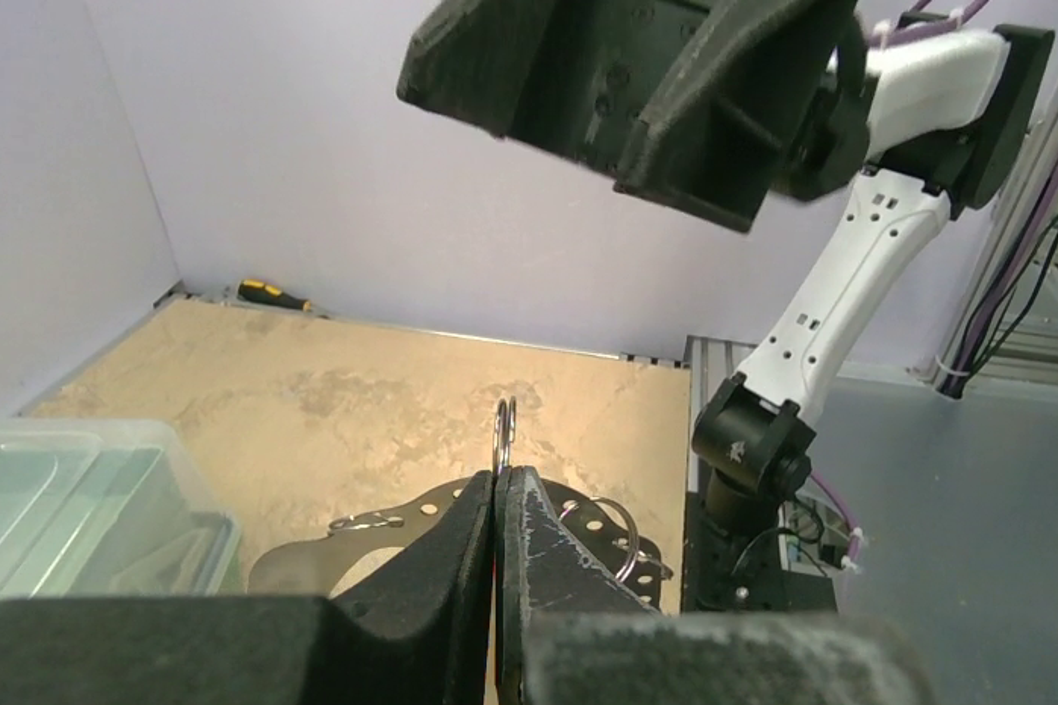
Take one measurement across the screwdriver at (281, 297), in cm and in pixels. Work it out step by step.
True span ≈ 10.4 cm
Endpoints: (238, 287), (309, 304)
Apparent span = √((309 - 238)² + (304 - 287)²) = 73 px
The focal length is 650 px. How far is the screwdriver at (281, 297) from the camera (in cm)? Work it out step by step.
Depth = focal length × true span / apparent span = 650 × 10.4 / 73 = 92.6 cm
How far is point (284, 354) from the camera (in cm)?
80.1
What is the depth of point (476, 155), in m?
0.755
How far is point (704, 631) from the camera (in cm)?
3.3
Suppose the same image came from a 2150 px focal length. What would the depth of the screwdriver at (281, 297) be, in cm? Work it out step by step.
Depth = focal length × true span / apparent span = 2150 × 10.4 / 73 = 306.3 cm
